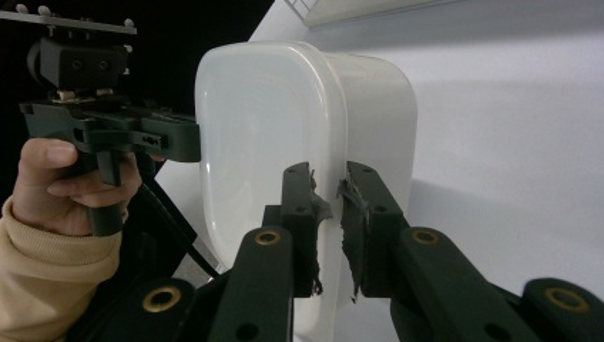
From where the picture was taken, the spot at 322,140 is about 10cm away.
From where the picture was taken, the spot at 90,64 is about 23cm away.
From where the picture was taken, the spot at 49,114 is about 22cm away.
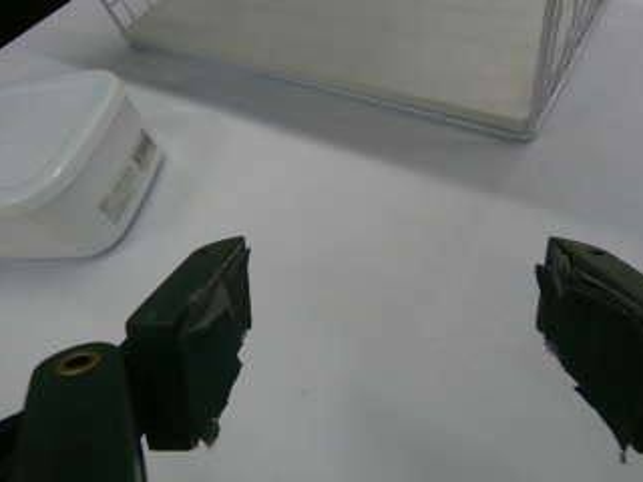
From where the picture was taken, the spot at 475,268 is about 21cm away.
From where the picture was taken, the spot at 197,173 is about 31cm away.
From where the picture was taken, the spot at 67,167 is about 24cm away.
